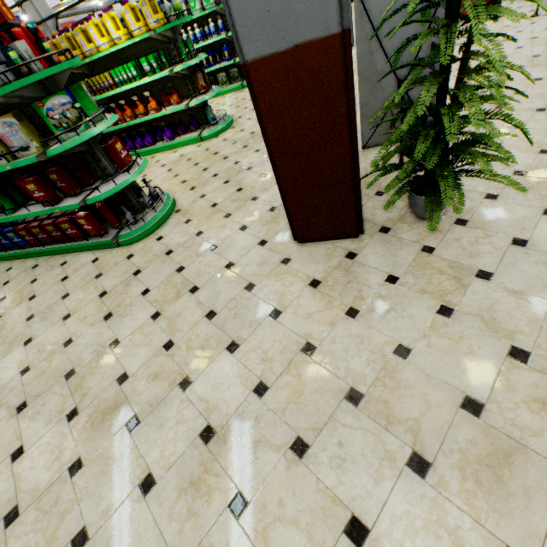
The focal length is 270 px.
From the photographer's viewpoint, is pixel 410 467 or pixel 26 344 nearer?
pixel 410 467

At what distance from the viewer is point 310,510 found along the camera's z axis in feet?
4.61

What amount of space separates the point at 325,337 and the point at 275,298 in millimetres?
589

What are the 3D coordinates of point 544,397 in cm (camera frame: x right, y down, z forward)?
(143, 66, 145)

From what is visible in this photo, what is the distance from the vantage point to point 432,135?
6.02ft

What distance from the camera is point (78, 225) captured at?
3.87 meters

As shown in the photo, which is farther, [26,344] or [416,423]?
[26,344]

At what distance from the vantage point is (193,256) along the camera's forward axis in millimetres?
3209

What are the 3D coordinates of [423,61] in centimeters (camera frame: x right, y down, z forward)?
(103, -145, 187)

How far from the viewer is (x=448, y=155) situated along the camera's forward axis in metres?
2.28

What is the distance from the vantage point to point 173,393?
2076 millimetres

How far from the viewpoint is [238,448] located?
5.56 ft

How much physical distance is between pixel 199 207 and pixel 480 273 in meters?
3.43

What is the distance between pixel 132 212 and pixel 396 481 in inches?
171

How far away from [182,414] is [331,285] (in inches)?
59.6

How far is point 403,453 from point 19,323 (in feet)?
13.8

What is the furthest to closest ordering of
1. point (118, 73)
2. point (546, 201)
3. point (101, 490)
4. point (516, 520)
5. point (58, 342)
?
1. point (118, 73)
2. point (58, 342)
3. point (546, 201)
4. point (101, 490)
5. point (516, 520)

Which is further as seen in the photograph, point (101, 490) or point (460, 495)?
point (101, 490)

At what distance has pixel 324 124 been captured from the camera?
1.94 m

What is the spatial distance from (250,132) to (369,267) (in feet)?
14.8

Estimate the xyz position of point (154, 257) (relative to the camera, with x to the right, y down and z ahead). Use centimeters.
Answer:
(-150, -20, 344)

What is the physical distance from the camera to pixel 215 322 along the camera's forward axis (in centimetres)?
243

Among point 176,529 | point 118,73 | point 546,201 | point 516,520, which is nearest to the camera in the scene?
point 516,520
